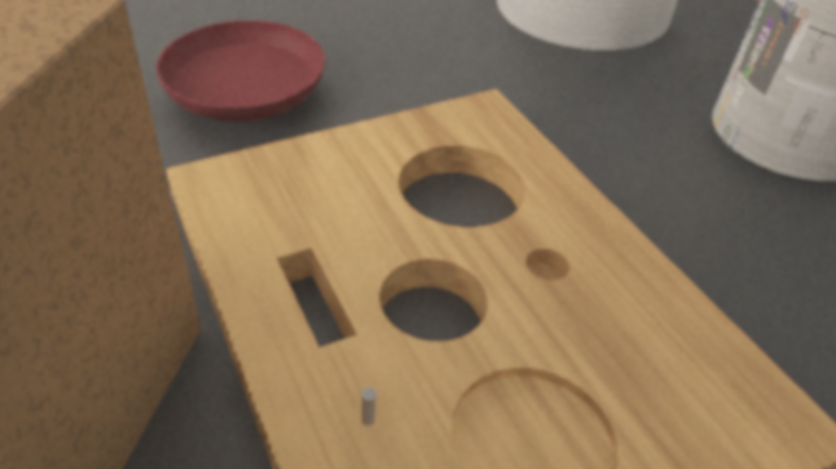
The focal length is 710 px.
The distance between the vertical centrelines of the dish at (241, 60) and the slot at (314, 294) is 168 mm.
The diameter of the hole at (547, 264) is 17 mm.
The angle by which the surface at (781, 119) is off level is 90 degrees.
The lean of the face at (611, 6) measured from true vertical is 0 degrees.
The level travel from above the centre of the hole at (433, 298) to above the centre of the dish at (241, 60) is 186 mm.
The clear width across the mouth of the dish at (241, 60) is 85 mm.
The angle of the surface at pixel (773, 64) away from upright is 0 degrees.
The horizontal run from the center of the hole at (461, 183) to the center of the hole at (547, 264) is 54 mm.
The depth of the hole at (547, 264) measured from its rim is 8 mm.
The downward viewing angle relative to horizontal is 44 degrees.
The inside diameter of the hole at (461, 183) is 54 mm.
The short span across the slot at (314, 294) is 14 mm.
